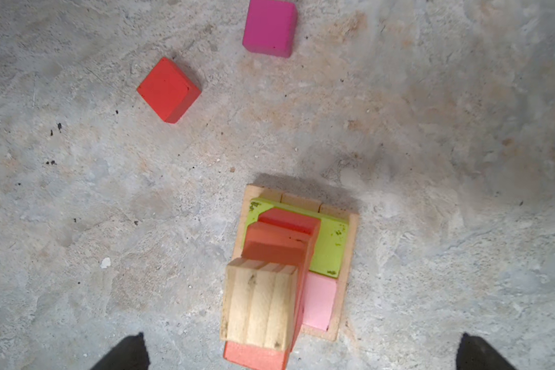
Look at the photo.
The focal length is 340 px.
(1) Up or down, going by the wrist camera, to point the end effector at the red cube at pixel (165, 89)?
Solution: up
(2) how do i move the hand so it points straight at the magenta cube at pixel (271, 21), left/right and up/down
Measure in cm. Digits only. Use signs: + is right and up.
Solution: -1.6, +6.2
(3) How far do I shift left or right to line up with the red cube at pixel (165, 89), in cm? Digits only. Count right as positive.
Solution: -8.9
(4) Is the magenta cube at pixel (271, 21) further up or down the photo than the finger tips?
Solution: up
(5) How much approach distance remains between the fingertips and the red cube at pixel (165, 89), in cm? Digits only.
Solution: 16.9
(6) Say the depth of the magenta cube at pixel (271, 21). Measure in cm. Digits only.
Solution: 22.2
